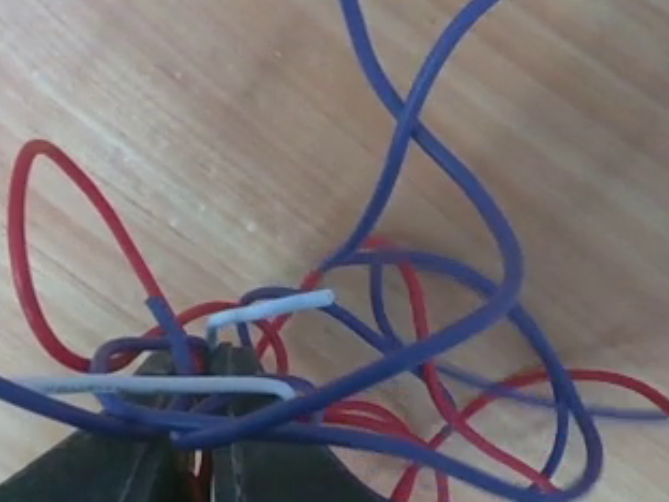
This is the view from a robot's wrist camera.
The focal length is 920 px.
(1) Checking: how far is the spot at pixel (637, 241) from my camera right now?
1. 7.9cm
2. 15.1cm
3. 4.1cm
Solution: 2.
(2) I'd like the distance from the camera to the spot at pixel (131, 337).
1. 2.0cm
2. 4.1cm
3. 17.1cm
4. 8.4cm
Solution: 3.
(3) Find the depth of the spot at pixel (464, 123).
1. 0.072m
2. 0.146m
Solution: 2.
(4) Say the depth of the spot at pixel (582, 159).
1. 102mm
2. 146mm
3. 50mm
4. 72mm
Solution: 2.
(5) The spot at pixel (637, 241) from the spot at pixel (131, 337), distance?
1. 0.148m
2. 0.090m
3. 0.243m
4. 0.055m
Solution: 2.
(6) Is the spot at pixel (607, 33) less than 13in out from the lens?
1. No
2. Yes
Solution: 2.
